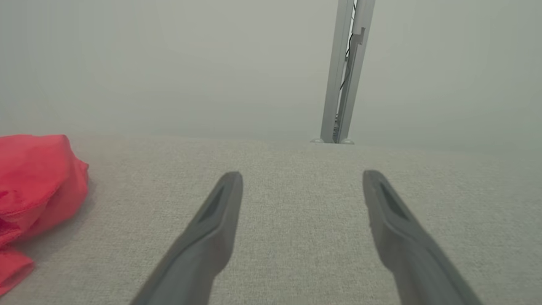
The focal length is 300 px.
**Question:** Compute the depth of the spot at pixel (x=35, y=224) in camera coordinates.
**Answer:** about 22.8 centimetres

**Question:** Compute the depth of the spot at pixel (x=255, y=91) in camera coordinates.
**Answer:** about 67.8 centimetres

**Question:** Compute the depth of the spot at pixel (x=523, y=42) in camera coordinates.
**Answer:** about 58.5 centimetres

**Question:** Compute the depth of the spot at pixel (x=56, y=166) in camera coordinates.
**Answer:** about 24.6 centimetres

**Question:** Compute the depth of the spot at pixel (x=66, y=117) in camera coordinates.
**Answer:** about 73.8 centimetres

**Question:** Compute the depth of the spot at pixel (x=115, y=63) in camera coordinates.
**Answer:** about 67.2 centimetres

